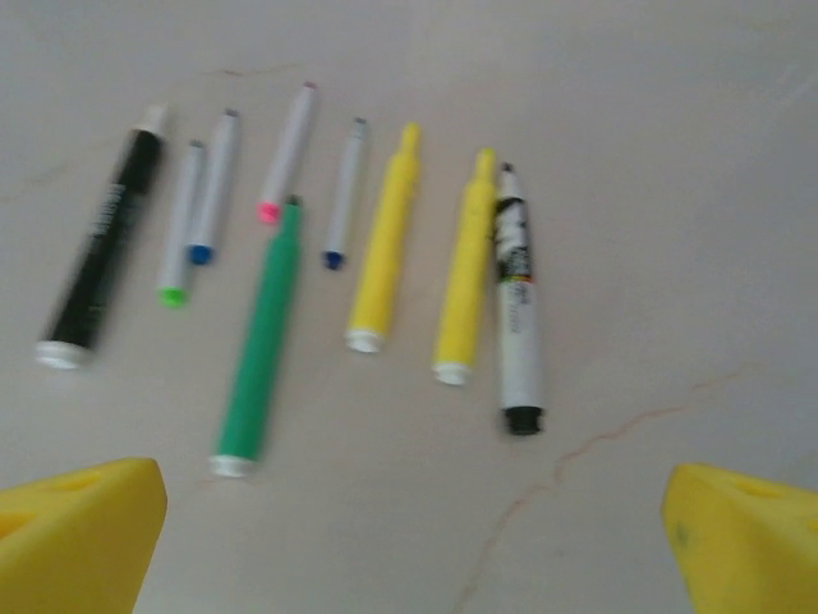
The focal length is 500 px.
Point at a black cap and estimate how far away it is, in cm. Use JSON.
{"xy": [520, 418], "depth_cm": 19.4}
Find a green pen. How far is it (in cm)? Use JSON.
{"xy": [234, 459], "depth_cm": 18.1}
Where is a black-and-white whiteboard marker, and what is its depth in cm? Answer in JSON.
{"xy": [520, 361], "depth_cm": 20.3}
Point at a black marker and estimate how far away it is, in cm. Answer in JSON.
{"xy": [67, 348], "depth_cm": 19.1}
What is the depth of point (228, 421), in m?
0.187
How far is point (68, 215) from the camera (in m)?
0.226
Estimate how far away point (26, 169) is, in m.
0.234
